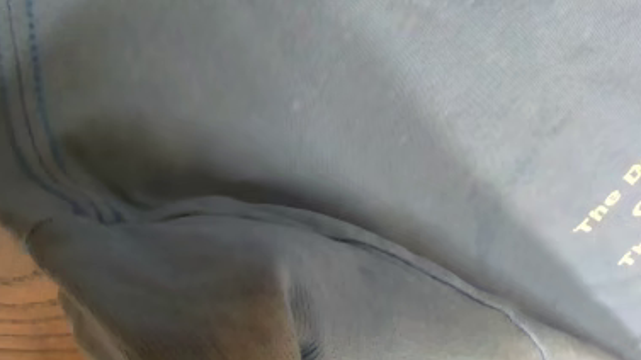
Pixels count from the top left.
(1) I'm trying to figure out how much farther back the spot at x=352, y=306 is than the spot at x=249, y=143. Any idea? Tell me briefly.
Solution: Just about 2.6 cm.
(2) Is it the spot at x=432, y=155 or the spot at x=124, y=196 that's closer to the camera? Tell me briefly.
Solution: The nearer one is the spot at x=124, y=196.
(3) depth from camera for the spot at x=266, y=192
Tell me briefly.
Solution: I'd estimate 16.3 cm.
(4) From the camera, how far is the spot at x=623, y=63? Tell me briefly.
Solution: Roughly 18.4 cm from the viewpoint.
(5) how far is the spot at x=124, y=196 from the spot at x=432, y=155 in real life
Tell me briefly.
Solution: That's roughly 9.4 cm.
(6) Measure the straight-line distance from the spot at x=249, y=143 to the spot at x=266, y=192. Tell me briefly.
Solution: It comes to 1.7 cm.
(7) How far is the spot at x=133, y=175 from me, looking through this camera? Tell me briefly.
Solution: That's 14.8 cm.
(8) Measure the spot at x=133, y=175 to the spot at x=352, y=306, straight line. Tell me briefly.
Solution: Roughly 8.1 cm.
